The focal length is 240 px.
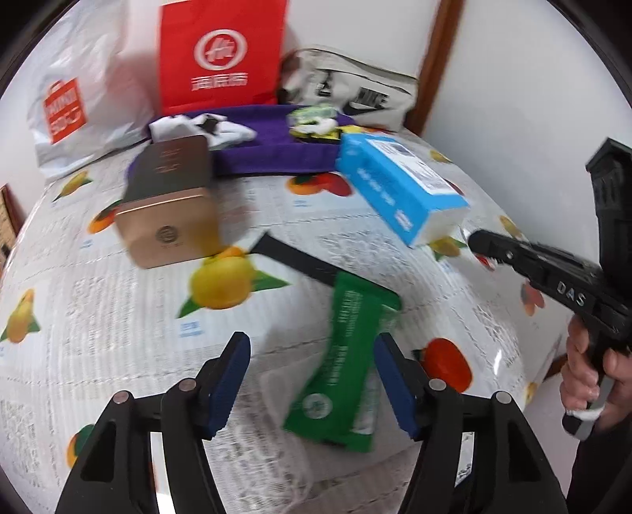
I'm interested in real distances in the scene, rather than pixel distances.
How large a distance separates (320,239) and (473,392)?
196 mm

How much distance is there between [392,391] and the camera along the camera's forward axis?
0.083 m

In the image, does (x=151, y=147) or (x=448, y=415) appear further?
(x=151, y=147)

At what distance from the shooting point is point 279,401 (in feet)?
0.444

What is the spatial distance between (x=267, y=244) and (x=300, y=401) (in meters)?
0.131

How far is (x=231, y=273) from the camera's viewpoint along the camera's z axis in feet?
0.611

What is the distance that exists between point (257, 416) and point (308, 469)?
4.6 centimetres

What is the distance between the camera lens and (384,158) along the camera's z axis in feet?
0.788

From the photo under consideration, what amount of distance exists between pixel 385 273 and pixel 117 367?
232mm

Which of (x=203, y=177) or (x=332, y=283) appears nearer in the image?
(x=203, y=177)

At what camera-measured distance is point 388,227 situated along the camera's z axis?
25.9cm

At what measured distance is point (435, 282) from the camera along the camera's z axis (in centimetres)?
21.8

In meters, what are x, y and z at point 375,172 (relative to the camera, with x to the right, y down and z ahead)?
(0.070, -0.113, 0.246)

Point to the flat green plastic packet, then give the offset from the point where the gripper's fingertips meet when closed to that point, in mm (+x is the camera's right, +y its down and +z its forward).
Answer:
(348, 368), offset (23, 25, 17)

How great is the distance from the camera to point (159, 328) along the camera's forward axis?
0.478 feet

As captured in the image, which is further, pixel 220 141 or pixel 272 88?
pixel 272 88

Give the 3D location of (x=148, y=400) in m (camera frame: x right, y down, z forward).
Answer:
(-0.059, 0.045, 0.064)

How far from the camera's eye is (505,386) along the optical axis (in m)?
0.156
